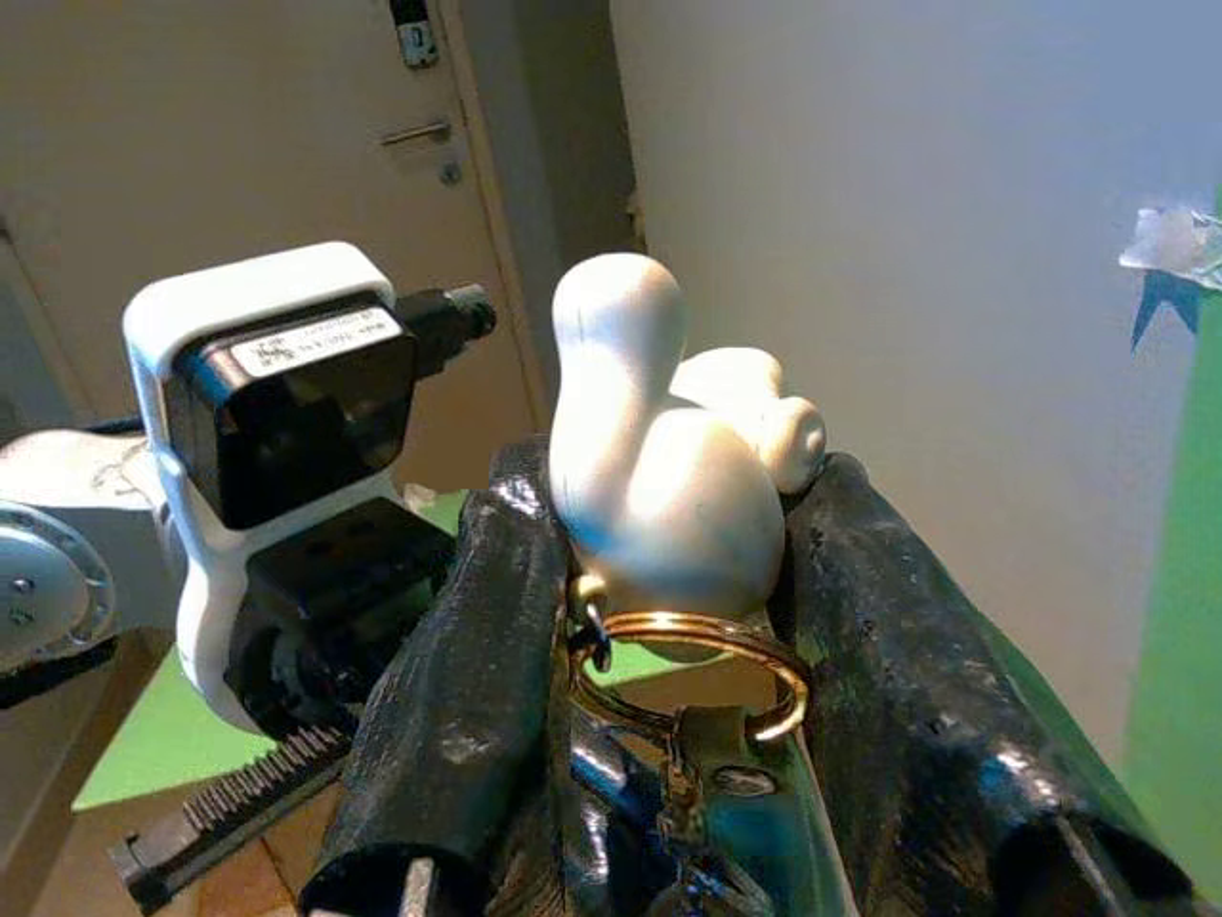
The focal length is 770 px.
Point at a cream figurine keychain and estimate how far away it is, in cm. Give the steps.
Location: (676, 449)
Edge pixels: (553, 492), (778, 498)
Apparent size = sqrt((778 - 553)^2 + (498 - 492)^2) = 225 px
True size: about 2.3 cm
Distance = focal length * true size / apparent size = 770 * 2.3 / 225 = 7.9 cm
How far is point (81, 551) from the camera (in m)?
0.219
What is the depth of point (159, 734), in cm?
83.3
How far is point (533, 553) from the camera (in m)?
0.072
